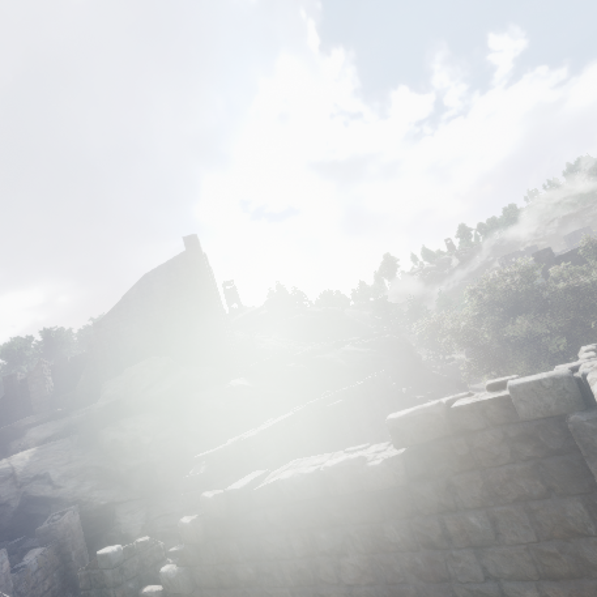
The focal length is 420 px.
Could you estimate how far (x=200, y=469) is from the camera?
37.2ft

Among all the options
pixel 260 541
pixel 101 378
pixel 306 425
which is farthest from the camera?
pixel 101 378

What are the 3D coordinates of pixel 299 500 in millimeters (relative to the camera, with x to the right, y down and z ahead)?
(-5, 3027, 6288)

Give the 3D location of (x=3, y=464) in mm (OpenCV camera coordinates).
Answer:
(-17661, 9962, 24179)

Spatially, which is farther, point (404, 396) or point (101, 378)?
point (101, 378)

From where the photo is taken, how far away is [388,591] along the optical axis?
18.7 feet

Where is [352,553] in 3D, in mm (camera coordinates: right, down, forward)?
(722, 3569, 5956)

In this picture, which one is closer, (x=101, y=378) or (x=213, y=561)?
(x=213, y=561)

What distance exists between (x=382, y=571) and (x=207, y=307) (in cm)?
3052

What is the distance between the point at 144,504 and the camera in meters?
22.5

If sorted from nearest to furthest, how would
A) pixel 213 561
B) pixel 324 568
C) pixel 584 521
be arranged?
pixel 584 521 → pixel 324 568 → pixel 213 561

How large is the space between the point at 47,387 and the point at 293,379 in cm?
1969

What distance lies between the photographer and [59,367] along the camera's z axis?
122 ft

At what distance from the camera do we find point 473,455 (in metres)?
5.15

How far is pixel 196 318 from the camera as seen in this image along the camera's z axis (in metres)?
34.8

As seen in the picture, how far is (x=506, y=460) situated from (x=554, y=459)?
478 mm

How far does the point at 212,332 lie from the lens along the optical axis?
113ft

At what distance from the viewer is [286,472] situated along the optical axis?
6.67m

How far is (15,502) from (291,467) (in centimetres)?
2299

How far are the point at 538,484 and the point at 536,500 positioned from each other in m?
0.20

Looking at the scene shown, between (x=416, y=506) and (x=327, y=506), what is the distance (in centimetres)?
130

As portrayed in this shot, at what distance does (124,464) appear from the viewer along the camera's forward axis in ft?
75.4
